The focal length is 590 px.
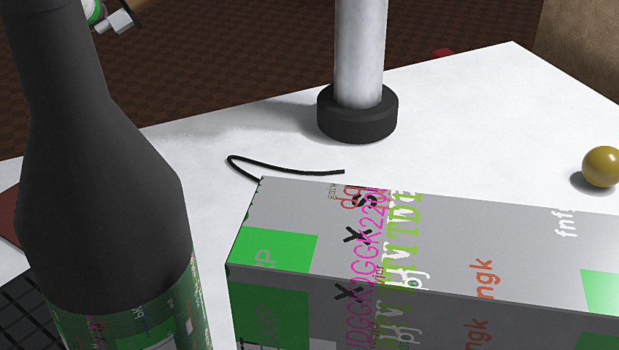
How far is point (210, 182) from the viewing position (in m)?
0.583

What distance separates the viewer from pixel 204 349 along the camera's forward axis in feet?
1.095

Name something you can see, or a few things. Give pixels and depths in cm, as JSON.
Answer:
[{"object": "ball", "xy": [601, 166], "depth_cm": 54.5}]

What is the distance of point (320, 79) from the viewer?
261.6cm

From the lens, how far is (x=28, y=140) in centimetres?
24.1

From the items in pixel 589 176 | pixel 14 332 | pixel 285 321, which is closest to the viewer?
pixel 285 321

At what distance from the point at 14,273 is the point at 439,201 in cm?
39.0

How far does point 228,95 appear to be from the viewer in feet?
8.244

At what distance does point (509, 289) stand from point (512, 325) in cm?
1.4

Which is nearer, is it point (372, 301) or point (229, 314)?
point (372, 301)

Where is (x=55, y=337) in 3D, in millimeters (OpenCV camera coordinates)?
(-180, 116, 419)

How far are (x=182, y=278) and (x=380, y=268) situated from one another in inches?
4.34

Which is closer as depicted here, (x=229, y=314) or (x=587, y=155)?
(x=229, y=314)

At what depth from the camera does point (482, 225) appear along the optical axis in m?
0.243

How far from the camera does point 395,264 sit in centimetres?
22.7

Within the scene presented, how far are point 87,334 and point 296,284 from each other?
0.381 ft

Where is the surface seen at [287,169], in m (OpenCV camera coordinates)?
(-0.022, -0.005, 0.591)

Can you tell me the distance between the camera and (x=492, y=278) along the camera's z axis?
220mm
